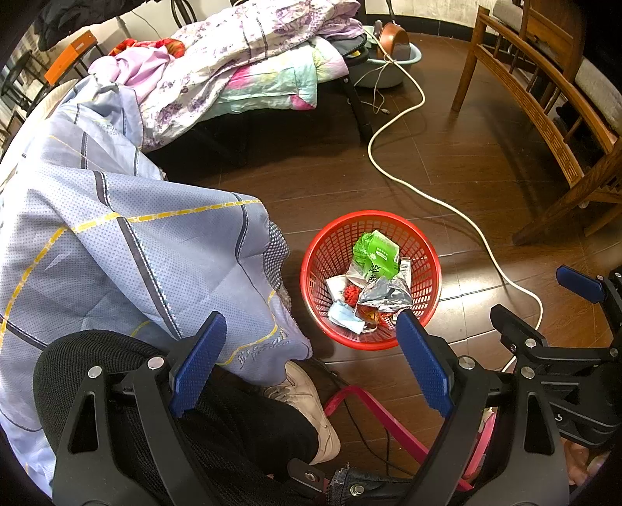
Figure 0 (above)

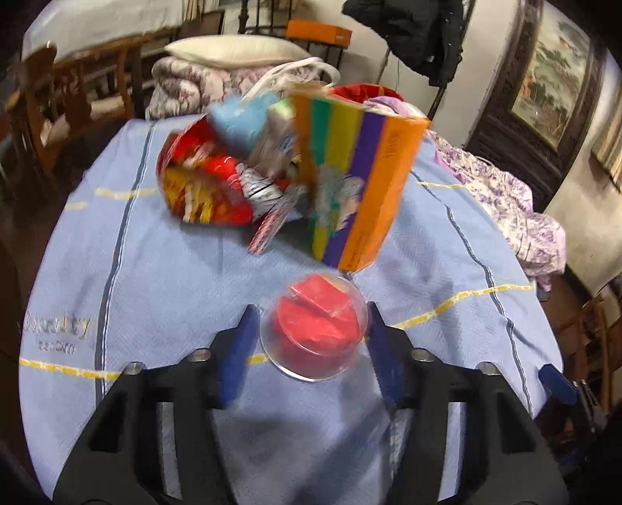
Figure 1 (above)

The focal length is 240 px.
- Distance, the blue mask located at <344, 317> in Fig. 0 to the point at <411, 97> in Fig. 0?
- about 78.6 cm
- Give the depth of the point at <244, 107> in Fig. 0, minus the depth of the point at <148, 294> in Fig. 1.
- 31.2 cm
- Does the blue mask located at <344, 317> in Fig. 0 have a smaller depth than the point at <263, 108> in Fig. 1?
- no
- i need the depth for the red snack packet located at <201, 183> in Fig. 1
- about 13.4 cm
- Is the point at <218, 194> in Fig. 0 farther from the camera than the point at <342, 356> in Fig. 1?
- yes
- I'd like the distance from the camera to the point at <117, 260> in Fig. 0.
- about 11.0 cm
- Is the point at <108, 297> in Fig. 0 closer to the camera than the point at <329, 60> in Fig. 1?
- yes
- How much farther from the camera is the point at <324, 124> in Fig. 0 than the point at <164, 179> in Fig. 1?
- 55.1 cm
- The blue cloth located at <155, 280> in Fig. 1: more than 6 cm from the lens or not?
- yes
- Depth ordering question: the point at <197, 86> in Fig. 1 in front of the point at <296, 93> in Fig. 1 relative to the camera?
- no
